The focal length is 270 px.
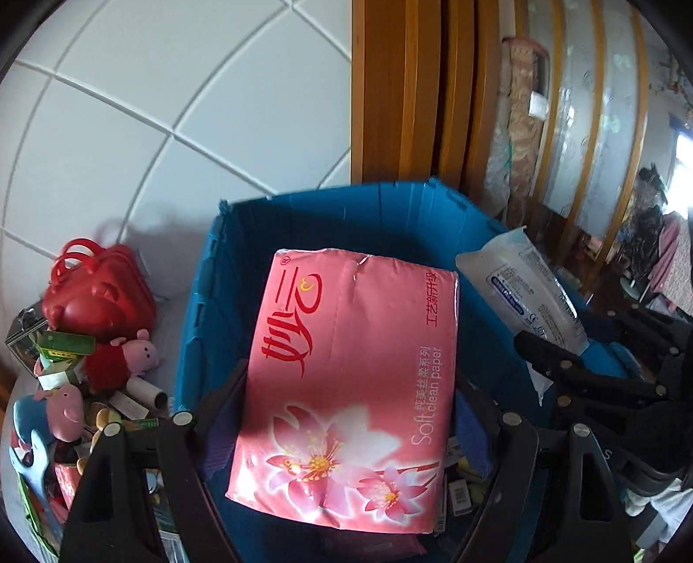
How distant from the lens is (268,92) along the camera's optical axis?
0.497m

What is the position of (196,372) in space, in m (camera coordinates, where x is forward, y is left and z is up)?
(0.163, 0.107, -0.064)

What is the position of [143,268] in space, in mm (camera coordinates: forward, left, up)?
(564, 535, 40)

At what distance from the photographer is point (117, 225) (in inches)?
18.57

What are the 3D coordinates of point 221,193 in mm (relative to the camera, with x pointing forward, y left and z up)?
(587, 306, 219)

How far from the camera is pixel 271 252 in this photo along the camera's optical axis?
48.2 centimetres

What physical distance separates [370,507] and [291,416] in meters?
0.045

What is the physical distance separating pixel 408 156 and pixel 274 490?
0.711 m

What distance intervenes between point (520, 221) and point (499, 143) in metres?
0.374

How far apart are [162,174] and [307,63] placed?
1.411ft

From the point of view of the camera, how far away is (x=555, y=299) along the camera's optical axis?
0.141 meters

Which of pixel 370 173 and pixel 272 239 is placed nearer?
pixel 272 239

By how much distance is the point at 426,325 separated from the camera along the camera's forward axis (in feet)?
0.316

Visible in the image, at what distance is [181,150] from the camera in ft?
1.563

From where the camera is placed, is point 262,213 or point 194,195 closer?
point 262,213

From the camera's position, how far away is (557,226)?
3.410ft

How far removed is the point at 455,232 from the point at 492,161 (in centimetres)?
58.7

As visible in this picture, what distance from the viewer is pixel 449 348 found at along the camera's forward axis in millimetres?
93

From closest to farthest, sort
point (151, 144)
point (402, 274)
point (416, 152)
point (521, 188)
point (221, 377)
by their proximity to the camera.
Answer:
point (402, 274) < point (221, 377) < point (151, 144) < point (416, 152) < point (521, 188)

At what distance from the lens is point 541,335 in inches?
5.22

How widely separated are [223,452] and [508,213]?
1.148 m

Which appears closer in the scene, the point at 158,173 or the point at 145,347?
the point at 145,347

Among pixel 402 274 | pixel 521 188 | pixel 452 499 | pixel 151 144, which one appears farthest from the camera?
pixel 521 188
